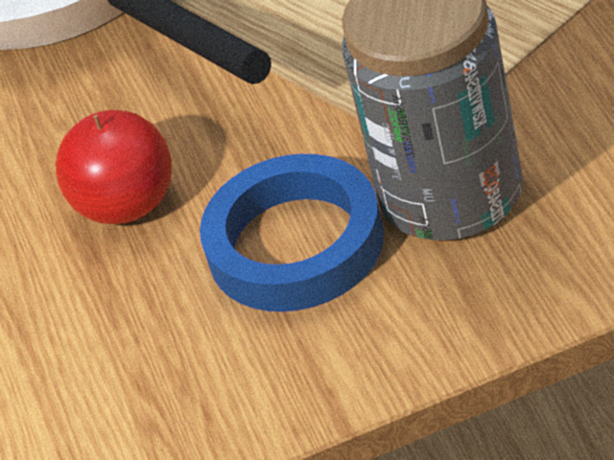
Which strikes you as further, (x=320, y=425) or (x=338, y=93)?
(x=338, y=93)

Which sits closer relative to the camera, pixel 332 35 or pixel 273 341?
pixel 273 341

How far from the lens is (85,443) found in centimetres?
120.4

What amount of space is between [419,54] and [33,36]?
0.38 metres

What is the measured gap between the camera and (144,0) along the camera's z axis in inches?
54.55

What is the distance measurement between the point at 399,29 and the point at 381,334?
176 mm

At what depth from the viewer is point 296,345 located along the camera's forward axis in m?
1.23

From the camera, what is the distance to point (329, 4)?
1428mm

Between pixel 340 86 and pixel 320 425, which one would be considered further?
pixel 340 86

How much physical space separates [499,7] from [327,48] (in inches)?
4.53

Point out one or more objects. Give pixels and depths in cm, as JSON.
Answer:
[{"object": "jar", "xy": [434, 113], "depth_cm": 118.0}]

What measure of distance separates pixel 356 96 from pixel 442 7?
0.07m

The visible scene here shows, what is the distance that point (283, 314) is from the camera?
1.24m

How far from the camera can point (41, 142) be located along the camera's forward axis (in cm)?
139.2

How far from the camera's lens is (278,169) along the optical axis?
1.29 m

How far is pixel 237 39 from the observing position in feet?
4.30

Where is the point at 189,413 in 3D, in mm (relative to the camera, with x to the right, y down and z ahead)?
(-66, 104, 1205)

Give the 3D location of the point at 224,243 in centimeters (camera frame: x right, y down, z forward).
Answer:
(-4.8, 0.8, 125.9)
